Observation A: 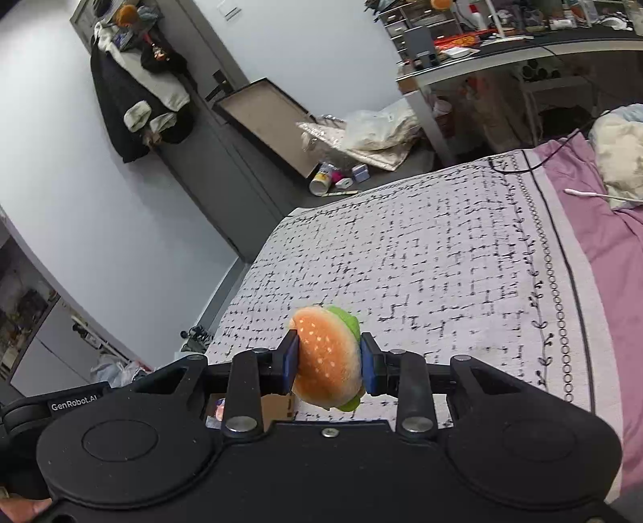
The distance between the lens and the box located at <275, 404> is 36 cm.
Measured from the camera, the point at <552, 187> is 42 cm away.
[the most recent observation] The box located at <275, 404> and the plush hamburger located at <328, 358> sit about 28 cm from each other.
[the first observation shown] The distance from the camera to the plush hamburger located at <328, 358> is 12 cm.
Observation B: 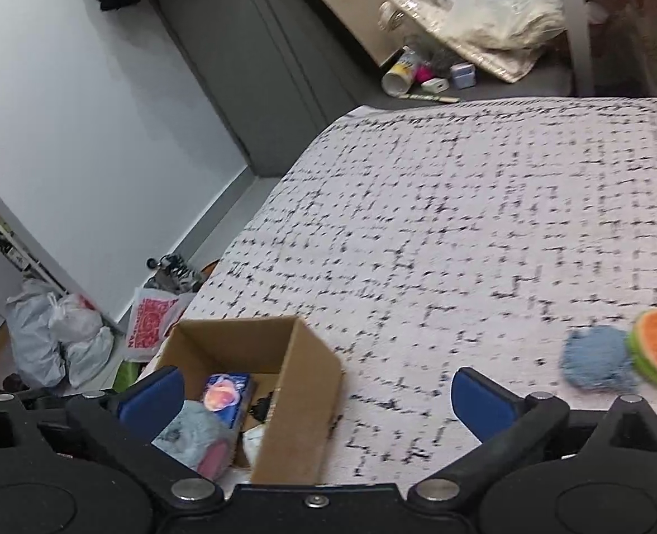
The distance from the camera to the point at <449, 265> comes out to 43 cm.
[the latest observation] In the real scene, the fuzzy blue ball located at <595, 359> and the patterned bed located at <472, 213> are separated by 24 cm, point to point.
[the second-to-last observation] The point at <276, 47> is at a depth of 93 cm.
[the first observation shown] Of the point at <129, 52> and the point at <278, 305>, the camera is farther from the point at <129, 52>.
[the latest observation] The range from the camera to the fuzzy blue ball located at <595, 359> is 26 cm.
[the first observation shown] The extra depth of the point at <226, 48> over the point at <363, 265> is 42 cm.
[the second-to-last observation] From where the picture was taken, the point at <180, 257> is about 154 cm away.
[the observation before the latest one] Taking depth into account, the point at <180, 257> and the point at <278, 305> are 121 cm apart.
